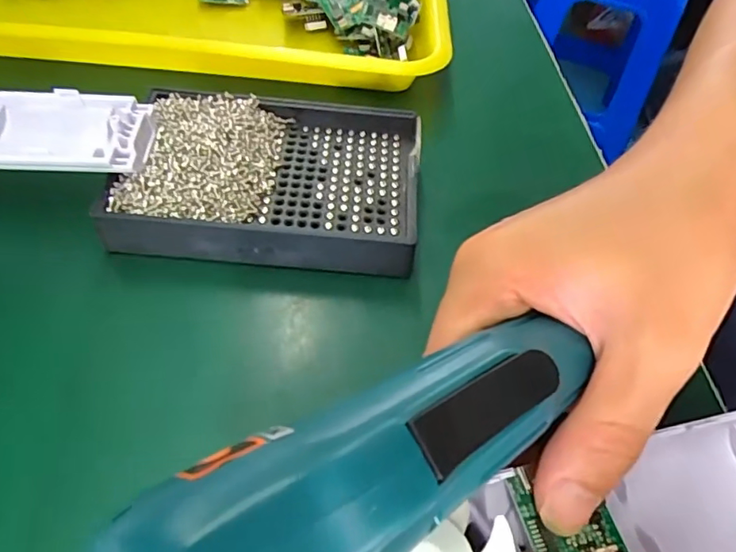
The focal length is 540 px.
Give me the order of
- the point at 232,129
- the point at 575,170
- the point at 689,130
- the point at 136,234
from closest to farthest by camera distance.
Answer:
the point at 689,130
the point at 136,234
the point at 232,129
the point at 575,170

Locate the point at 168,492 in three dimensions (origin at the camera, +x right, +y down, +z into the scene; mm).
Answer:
(-33, 36, 88)

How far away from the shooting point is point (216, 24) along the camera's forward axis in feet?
1.178

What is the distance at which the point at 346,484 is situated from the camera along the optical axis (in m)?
0.089

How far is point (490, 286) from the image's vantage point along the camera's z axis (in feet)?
0.533

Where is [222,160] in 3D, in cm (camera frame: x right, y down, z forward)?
(-6.8, -5.4, 24.9)

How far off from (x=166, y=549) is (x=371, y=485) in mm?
32

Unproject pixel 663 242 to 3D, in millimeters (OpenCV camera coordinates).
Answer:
(87, -10, 158)

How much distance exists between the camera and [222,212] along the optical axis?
0.235 meters

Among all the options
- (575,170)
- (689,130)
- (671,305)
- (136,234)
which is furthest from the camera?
(575,170)

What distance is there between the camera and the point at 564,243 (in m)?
0.161

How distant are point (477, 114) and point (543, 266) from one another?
183 mm

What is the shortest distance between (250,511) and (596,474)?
10.6 centimetres

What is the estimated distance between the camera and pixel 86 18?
34.7 centimetres

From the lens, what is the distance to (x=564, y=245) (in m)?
0.161

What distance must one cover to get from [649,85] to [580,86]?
0.328m

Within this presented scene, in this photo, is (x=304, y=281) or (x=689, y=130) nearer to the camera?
(x=689, y=130)

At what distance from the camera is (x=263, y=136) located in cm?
26.7

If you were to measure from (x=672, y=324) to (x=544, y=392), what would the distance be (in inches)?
2.00

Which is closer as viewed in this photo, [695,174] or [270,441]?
[270,441]

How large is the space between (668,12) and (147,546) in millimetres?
1290

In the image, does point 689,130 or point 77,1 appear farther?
point 77,1

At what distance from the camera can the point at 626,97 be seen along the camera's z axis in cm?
116.0
